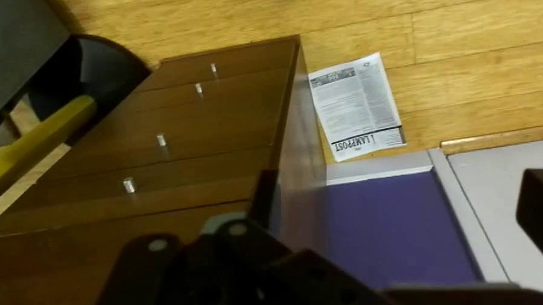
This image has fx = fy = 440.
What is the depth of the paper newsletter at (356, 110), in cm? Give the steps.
Real size ~ 27.9 cm
Opposite edges: (342, 64), (369, 153)
Size in pixels = sqrt((369 - 342)**2 + (153 - 64)**2) = 93 px
Distance = focal length * real size / size in pixels = 440 * 27.9 / 93 = 132.0 cm
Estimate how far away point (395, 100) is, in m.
1.251
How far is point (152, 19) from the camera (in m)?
1.152
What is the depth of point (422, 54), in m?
1.192
